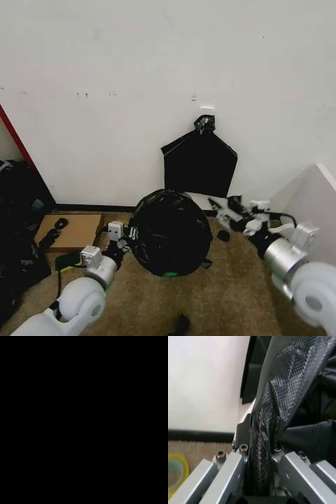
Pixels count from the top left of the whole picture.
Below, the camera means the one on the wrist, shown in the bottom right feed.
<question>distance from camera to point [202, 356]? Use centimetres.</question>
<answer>33.8 cm</answer>
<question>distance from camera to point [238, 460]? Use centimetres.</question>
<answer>8.0 cm</answer>
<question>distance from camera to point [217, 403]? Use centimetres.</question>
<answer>43.8 cm</answer>
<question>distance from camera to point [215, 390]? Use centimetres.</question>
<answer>40.7 cm</answer>
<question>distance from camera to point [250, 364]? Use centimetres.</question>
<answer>35.1 cm</answer>
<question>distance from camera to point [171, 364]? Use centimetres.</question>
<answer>32.4 cm</answer>
